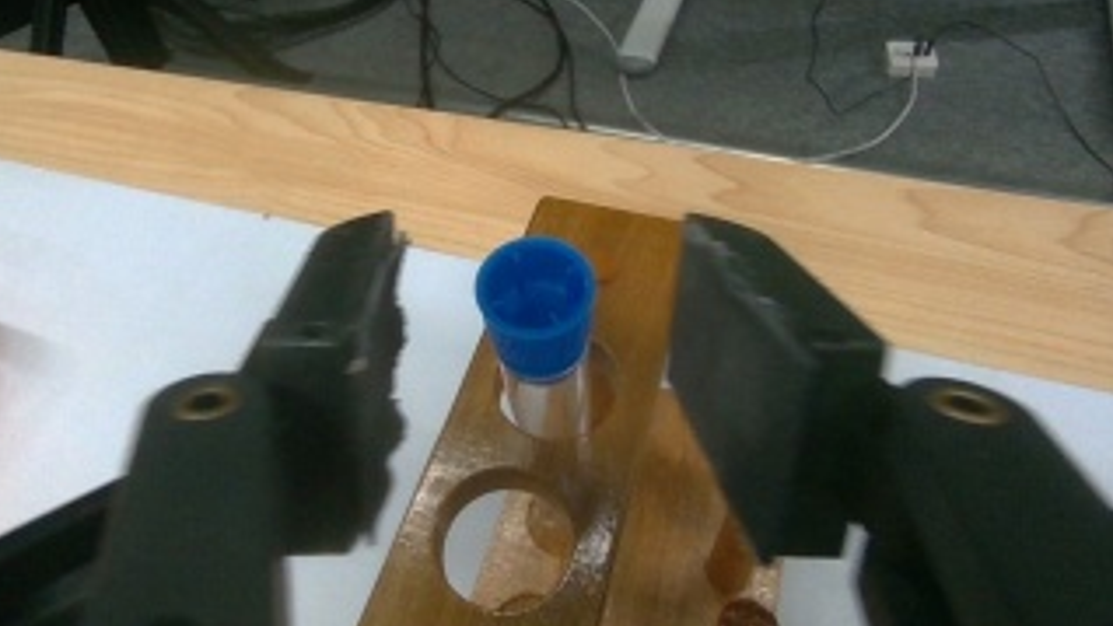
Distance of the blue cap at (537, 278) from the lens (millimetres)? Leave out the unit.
109
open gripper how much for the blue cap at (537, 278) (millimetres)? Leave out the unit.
15
